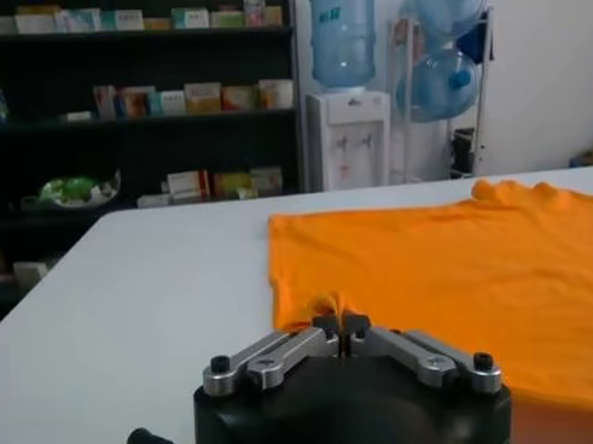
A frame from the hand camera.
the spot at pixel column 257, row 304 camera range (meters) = 0.40
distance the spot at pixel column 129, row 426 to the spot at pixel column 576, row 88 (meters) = 2.56
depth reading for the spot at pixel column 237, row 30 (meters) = 1.56
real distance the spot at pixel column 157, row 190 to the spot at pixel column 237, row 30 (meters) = 0.82
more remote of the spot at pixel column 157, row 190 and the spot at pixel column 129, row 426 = spot at pixel column 157, row 190
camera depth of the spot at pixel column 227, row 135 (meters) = 1.88
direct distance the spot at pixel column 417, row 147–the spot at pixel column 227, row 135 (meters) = 0.96
